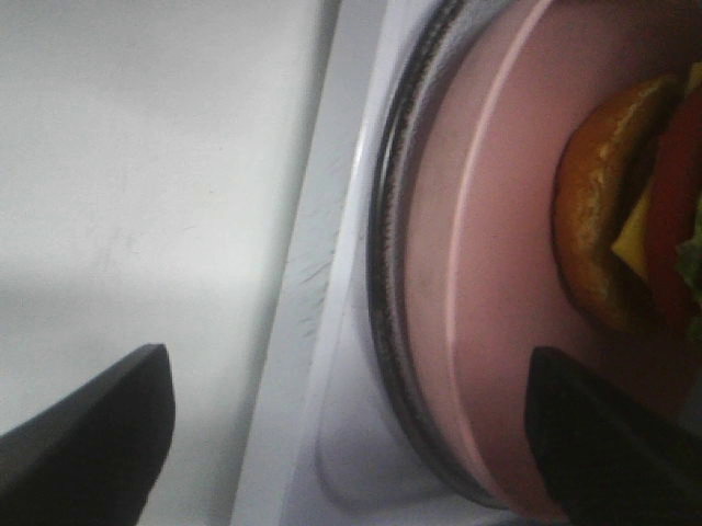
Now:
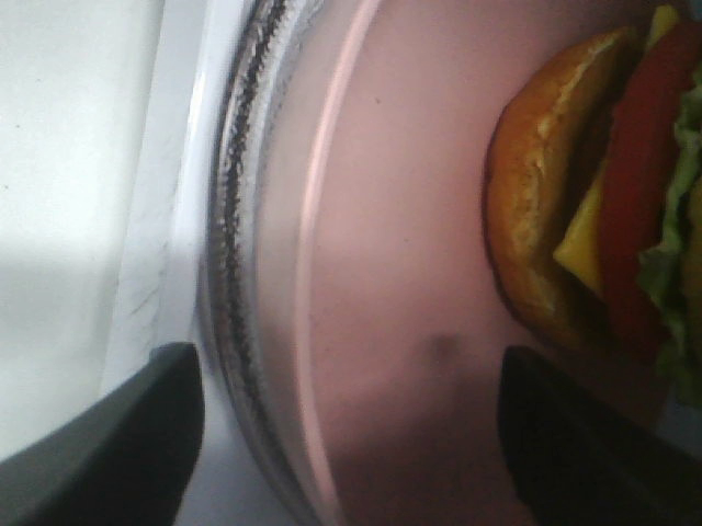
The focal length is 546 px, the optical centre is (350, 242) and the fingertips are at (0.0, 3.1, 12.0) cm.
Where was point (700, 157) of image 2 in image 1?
out of view
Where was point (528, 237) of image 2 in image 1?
[589, 236]
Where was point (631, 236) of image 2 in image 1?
[670, 233]
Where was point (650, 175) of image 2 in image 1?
[687, 188]
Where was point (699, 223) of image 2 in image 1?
out of view
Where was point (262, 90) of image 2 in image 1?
[407, 128]
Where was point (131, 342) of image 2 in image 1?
[302, 302]
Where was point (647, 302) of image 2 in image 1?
[682, 284]
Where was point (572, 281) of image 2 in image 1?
[622, 270]
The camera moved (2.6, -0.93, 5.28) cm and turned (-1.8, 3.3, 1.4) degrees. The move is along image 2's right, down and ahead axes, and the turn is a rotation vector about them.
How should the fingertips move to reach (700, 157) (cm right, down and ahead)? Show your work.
Same point in image 1: out of view, so can't triangulate
Depth by eye ≈ 12.5 cm
Right of the camera = (x - centre x) · depth / focal length = (700 - 350) · 12.5 / 546 = 8.0 cm
Down from the camera = (y - centre y) · depth / focal length = (157 - 242) · 12.5 / 546 = -1.9 cm
From the fingertips = (right, down, depth) - fingertips = (8.0, -1.9, 12.5) - (0.0, 3.1, 12.0) = (8.0, -5.0, 0.5) cm
Between the fingers? no
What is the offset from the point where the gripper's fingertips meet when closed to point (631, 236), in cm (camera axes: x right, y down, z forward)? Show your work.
Same point in image 1: (670, 233)
Lens distortion: small
Corrected for the turn = (670, 233) rotated by (1.8, -3.3, -1.4) degrees = (629, 209)
Disparity in y = 209 - 236 = -27 px
Pixels from centre = 209 - 242 = -33 px
Depth = (focal length · move down - pixels from centre · move ahead) / disparity = (546 · (-0.93) - (-33) · 5.28) / (-27) = (-507.78 - (-174.24)) / (-27) = -333.54 / (-27) = 12.4 cm
Right of the camera = (x - centre x) · depth / focal length = (631 - 350) · 12.4 / 546 = 6.4 cm
Down from the camera = (y - centre y) · depth / focal length = (236 - 242) · 12.4 / 546 = -0.1 cm
From the fingertips = (right, down, depth) - fingertips = (6.4, -0.1, 12.4) - (0.0, 3.1, 12.0) = (6.4, -3.2, 0.4) cm
Between the fingers? no
